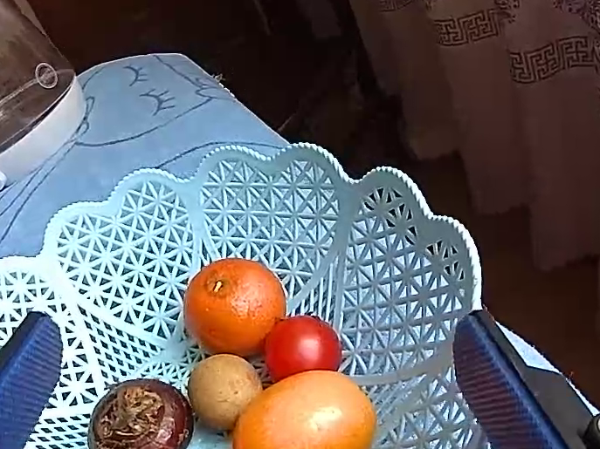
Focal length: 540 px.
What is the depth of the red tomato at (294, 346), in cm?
18.5
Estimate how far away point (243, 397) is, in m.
0.17
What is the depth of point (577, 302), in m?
0.75
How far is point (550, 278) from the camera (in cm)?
80.8
